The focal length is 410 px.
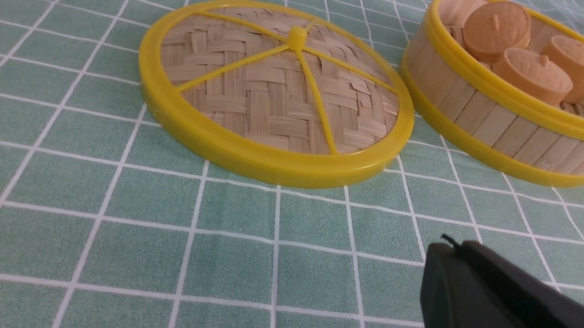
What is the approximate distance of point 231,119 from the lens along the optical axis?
10.43 inches

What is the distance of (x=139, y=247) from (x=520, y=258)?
0.801ft

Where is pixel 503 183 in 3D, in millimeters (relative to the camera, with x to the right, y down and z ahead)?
(170, 12, 336)

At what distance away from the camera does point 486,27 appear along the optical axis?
1.344ft

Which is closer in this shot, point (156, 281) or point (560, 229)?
point (156, 281)

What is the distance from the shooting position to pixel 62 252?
198mm

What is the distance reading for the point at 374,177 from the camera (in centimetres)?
29.7

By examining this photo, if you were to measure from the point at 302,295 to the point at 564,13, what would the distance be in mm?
769

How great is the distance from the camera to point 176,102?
26.4 centimetres

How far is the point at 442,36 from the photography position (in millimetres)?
344

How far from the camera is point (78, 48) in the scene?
30.4 centimetres

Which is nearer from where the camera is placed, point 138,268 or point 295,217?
point 138,268

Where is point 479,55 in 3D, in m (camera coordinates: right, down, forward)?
(0.185, -0.114, 0.414)

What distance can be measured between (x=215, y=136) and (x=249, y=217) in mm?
55

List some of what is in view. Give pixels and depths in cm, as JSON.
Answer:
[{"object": "round wood-slat steamer basket", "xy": [479, 119], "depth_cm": 33.3}]

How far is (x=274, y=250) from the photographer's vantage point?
23.1 centimetres

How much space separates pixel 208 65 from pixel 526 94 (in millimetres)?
234

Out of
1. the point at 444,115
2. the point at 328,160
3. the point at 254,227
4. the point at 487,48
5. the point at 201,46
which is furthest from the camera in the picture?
the point at 487,48
